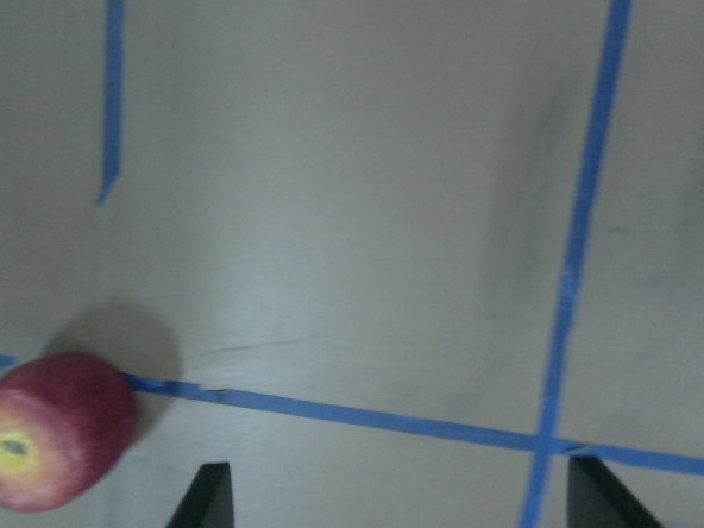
How far back from the lens is the point at <95, 11>? Roughly is fine. Write numbers in words. -> Eleven inches.
How far does the point at <326, 500> lie from the point of view of this shot? Roughly is fine. Write numbers in words. -> Twelve inches.
how far away is the point at <81, 106> from the point at <633, 445>
Roughly is fine. Write numbers in words. -> Thirteen inches.
Next, the distance between the point at <406, 277> and the point at <95, 11>. Roughly is fine. Write numbers in words. -> Eight inches.
